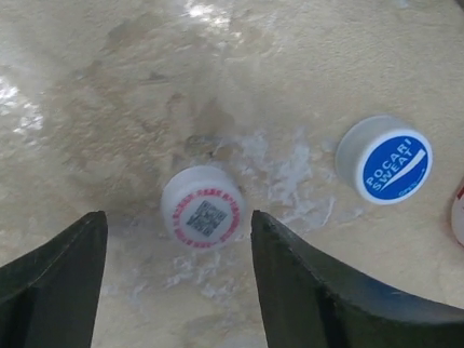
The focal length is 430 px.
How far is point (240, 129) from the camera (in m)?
0.150
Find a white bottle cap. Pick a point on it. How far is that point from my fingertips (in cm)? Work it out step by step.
Where the fingertips would meet: at (177, 222), depth ≈ 14.9 cm
White bottle cap: at (382, 154), depth ≈ 14.5 cm
Forward = object depth - fingertip depth = 14.5 - 14.9 = -0.4 cm
Right of the fingertips ≈ 7.0 cm
Down from the fingertips ≈ -2.4 cm
Distance = sqrt(forward^2 + right^2 + down^2) = sqrt((-0.4)^2 + 7.0^2 + (-2.4)^2) = 7.4 cm
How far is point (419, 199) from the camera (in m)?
0.173
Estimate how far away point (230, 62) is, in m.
0.140
